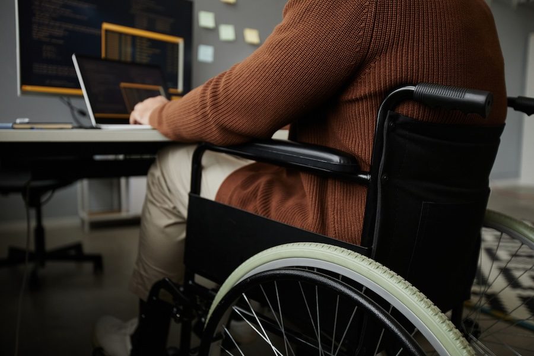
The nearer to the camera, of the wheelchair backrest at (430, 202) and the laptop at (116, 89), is the wheelchair backrest.
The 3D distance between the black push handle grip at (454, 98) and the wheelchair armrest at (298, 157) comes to 0.275 metres.
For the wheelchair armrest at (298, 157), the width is 0.042 metres.
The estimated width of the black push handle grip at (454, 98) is 0.032 metres.
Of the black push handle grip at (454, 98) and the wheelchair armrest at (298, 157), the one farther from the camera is the wheelchair armrest.
